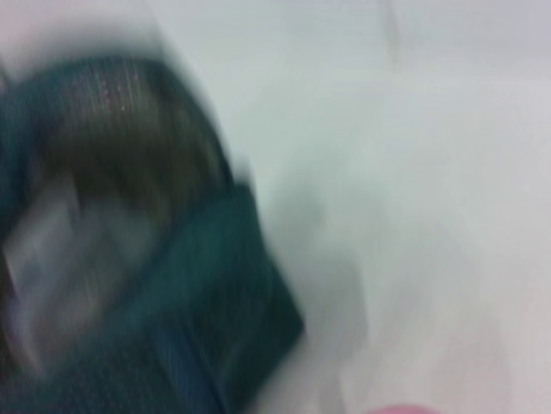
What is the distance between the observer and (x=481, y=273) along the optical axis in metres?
0.319

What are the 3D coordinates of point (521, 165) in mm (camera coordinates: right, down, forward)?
(162, -30, 355)

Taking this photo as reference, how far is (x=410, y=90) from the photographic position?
449 millimetres

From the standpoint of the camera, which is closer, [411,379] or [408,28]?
[411,379]

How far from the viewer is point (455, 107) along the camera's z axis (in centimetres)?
41.5

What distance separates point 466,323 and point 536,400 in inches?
2.16

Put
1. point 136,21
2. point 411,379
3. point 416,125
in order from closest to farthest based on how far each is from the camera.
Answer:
point 411,379 < point 416,125 < point 136,21

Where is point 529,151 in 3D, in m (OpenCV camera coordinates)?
(0.170, -0.039, 0.360)

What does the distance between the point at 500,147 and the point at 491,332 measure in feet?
0.454

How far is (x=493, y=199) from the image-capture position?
1.141 ft

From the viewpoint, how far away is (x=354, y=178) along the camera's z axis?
415mm

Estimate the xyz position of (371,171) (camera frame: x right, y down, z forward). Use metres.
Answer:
(0.071, -0.030, 0.412)

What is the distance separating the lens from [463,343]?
11.98 inches

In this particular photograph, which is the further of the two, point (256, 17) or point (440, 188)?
point (256, 17)

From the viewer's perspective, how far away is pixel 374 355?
31.6cm

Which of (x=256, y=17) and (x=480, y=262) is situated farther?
(x=256, y=17)

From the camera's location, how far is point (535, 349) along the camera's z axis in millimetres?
285

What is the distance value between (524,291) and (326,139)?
0.705 ft

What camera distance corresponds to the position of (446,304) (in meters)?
0.322

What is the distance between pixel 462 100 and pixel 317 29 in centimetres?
15.8

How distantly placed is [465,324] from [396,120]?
0.189 metres

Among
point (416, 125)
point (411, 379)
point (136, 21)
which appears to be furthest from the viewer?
point (136, 21)

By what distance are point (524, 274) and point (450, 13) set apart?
0.210 metres
